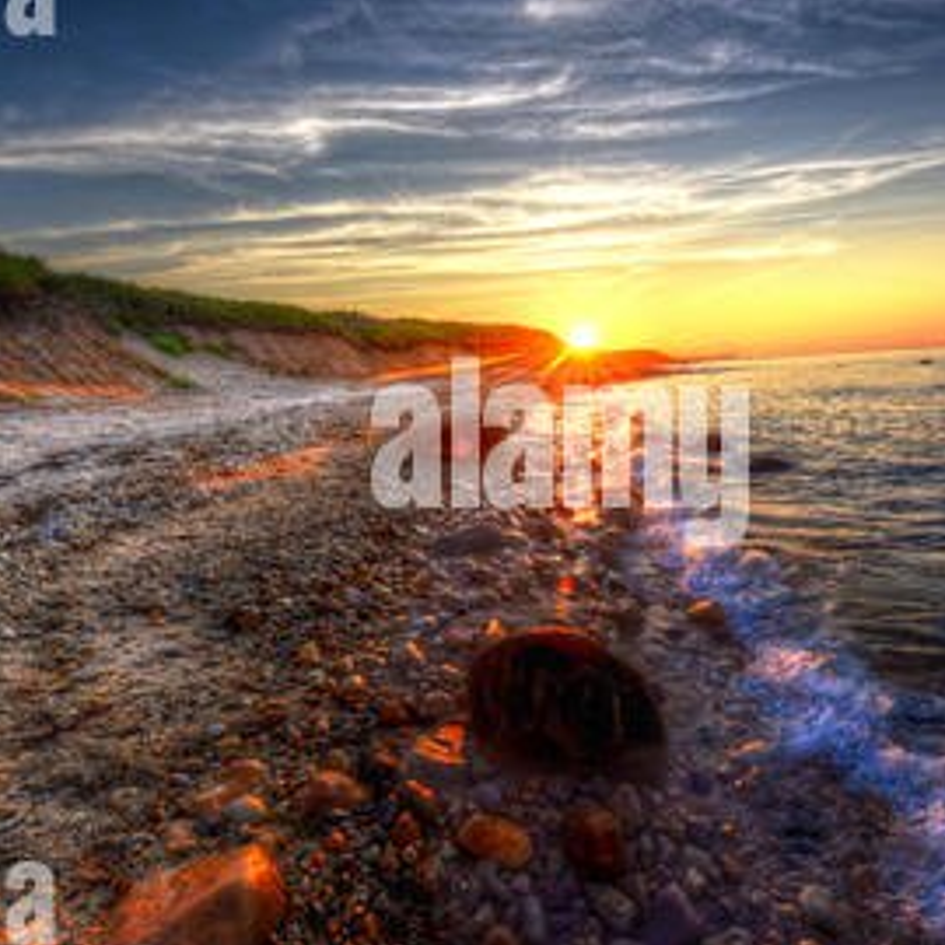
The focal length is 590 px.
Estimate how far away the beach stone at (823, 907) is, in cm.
282.0
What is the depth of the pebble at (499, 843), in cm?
291.4
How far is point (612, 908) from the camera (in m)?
2.716
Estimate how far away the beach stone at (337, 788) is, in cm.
301.2
